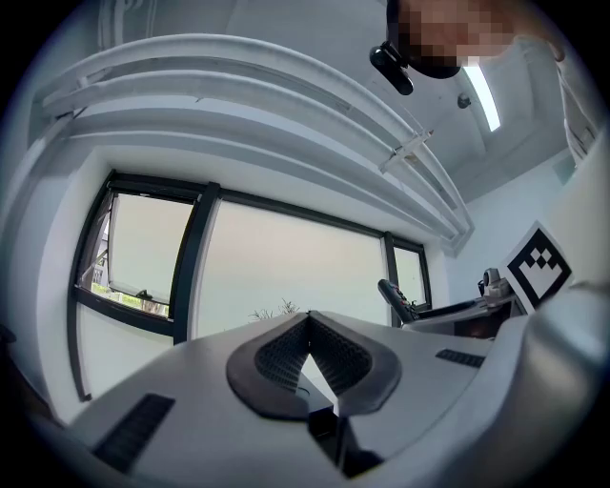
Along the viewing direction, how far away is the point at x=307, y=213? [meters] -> 1.105 meters
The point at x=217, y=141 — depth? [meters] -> 0.657 meters
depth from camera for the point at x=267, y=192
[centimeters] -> 93.7 centimeters
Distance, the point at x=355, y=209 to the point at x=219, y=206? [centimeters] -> 99.8 centimeters
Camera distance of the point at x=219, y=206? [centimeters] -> 87.9 centimeters
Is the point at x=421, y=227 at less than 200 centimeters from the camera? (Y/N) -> Y
